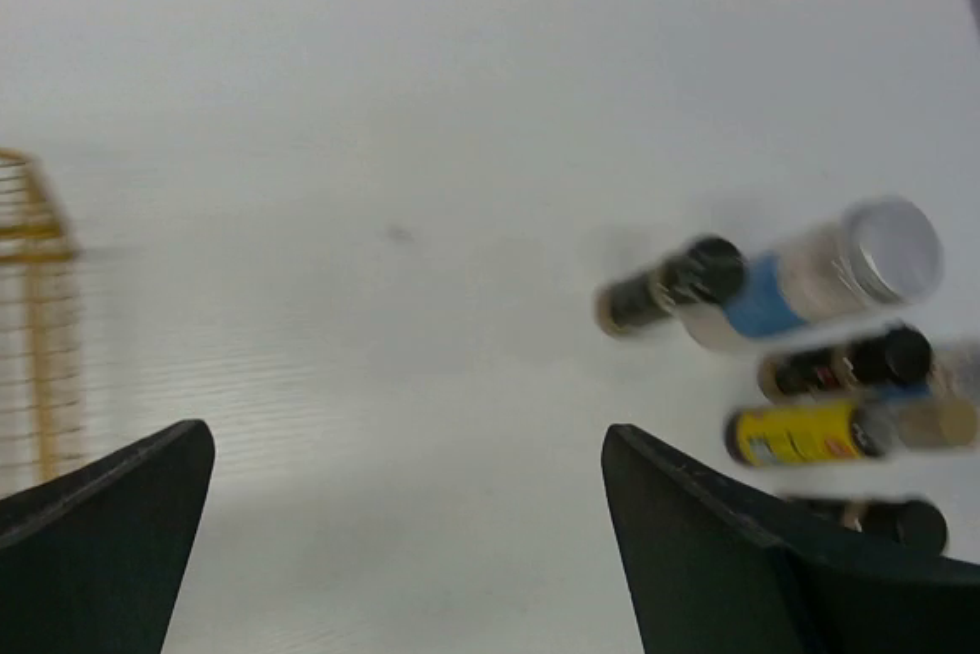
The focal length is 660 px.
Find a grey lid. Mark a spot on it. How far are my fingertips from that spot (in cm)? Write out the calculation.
Where the fingertips would meet: pixel (407, 437), depth ≈ 14.9 cm
Grey lid: pixel (896, 249), depth ≈ 34.8 cm
Forward = object depth − fingertip depth = 34.8 − 14.9 = 19.9 cm
Right of the fingertips ≈ 25.3 cm
Down from the fingertips ≈ -7.6 cm
Total distance = √(forward² + right² + down²) = √(19.9² + 25.3² + (-7.6)²) = 33.1 cm
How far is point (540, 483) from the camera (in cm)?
42.6
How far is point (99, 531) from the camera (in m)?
0.100
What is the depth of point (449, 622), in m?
0.394
